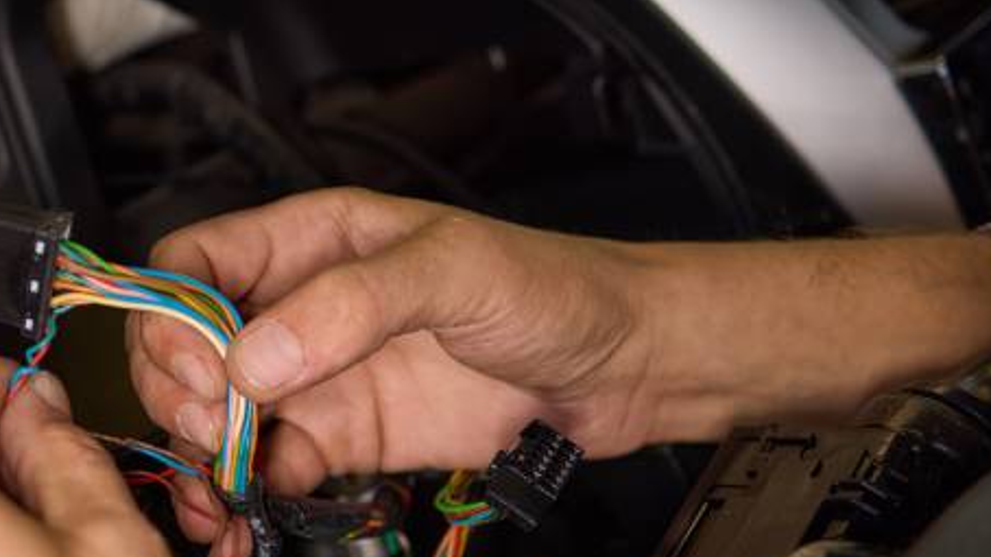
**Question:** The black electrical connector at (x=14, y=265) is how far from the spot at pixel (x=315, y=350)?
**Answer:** about 71 mm

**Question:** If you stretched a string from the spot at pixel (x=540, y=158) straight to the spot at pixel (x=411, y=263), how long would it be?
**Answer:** about 321 mm

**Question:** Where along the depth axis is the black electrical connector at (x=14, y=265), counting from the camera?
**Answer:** about 514 mm

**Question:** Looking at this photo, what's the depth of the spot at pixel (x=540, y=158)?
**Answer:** about 832 mm

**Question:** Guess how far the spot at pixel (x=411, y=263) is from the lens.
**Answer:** about 527 mm

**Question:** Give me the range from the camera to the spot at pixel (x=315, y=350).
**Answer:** about 496 mm

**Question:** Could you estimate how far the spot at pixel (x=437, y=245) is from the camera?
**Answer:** about 536 mm

